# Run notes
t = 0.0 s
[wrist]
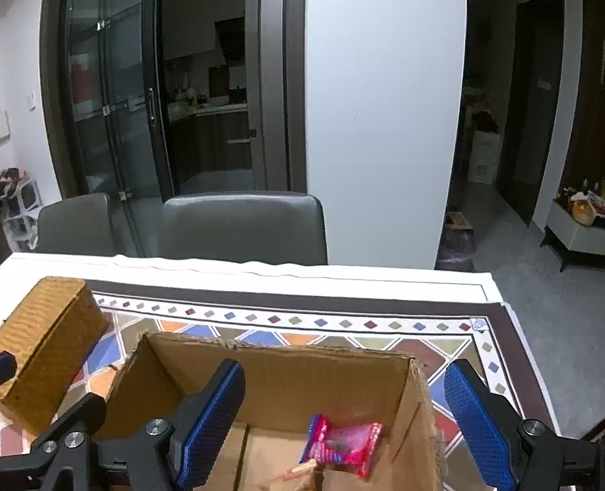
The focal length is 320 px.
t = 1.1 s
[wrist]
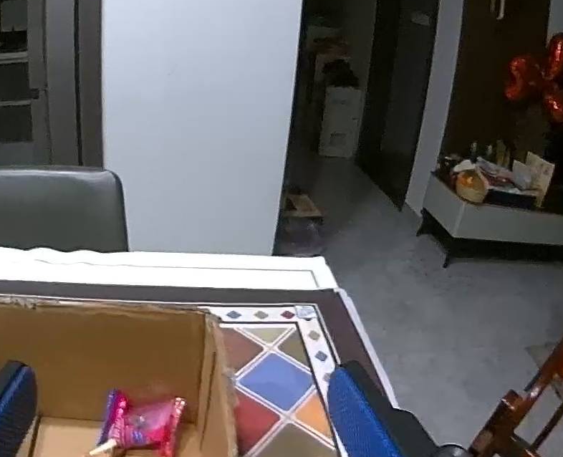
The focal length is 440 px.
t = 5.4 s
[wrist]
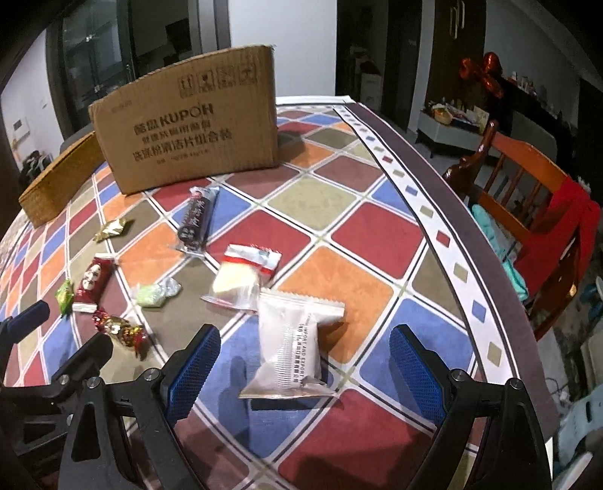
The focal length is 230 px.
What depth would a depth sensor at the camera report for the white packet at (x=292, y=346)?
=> approx. 10.6 cm
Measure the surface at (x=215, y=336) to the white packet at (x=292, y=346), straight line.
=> approx. 3.8 cm
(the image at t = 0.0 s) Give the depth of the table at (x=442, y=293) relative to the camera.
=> approx. 49.3 cm
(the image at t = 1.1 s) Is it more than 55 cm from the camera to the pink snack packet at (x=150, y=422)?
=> no
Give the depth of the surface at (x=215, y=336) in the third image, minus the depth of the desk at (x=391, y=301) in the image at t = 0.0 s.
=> -38.3 cm
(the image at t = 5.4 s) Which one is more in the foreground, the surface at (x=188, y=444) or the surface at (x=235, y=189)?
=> the surface at (x=188, y=444)
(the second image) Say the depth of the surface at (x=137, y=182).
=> approx. 137.4 cm
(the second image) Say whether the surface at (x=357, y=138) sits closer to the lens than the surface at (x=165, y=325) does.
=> no
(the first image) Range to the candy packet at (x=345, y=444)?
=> approx. 24.8 cm
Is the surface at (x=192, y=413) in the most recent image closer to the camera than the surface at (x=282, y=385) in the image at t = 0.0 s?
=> yes
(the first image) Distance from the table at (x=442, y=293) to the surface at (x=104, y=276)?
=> approx. 69.0 cm
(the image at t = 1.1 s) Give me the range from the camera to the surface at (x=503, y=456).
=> approx. 54.3 cm
